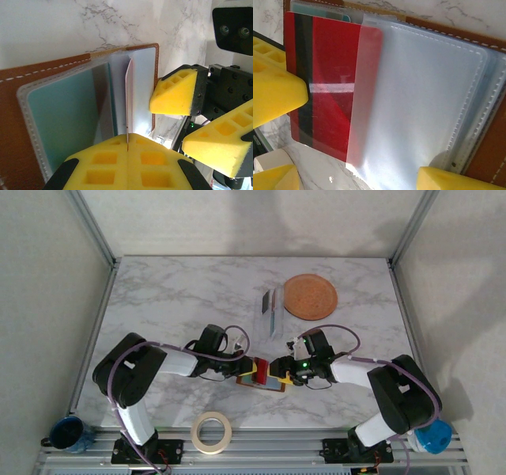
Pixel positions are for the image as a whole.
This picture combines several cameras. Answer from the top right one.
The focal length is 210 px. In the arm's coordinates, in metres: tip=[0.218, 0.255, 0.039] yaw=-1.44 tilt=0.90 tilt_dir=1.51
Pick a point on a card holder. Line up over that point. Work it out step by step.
Card holder: pixel (499, 141)
Where the gripper would land: (391, 158)
Error right in the picture ≈ 0.043 m
Error up in the picture ≈ 0.026 m
Picture right, in the arm's axes = (cos(yaw), sin(yaw)) = (cos(-1.44), sin(-1.44)) = (0.130, -0.991)
Picture up, in the arm's axes = (-sin(yaw), cos(yaw)) = (0.991, 0.130)
Move = error right × picture right + error up × picture up = 0.043 × (0.130, -0.991) + 0.026 × (0.991, 0.130) = (0.031, -0.039) m
Target = tip + move = (0.218, 0.255) + (0.031, -0.039) = (0.249, 0.216) m
Distance to move = √(0.031² + (-0.039)²) = 0.050 m
Lined up before moving (within 0.02 m)? 0.050 ≥ 0.02, so no
